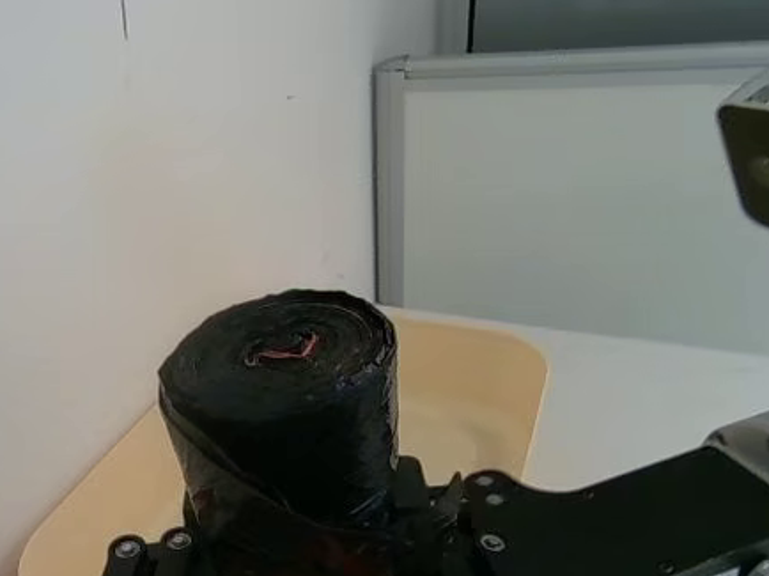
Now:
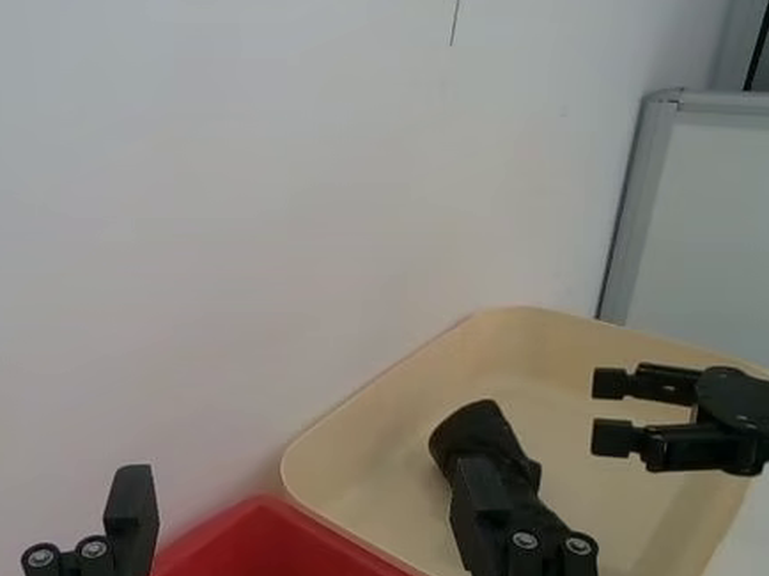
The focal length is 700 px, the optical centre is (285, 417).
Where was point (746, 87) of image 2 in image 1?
[469, 48]
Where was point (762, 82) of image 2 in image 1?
[482, 39]
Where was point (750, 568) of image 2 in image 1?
hidden
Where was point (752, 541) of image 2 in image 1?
hidden
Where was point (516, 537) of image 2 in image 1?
on the gripper
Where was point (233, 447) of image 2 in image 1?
out of view
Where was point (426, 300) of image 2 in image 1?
[173, 326]
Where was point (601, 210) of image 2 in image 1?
[356, 186]
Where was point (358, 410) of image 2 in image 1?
[115, 469]
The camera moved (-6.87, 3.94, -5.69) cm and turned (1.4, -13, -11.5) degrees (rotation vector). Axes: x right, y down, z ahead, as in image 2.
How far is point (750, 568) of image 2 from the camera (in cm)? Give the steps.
In image 1: hidden, so can't triangulate
Depth by eye ≈ 49.8 cm
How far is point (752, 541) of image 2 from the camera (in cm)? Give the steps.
In image 1: hidden, so can't triangulate
Depth by eye ≈ 52.3 cm
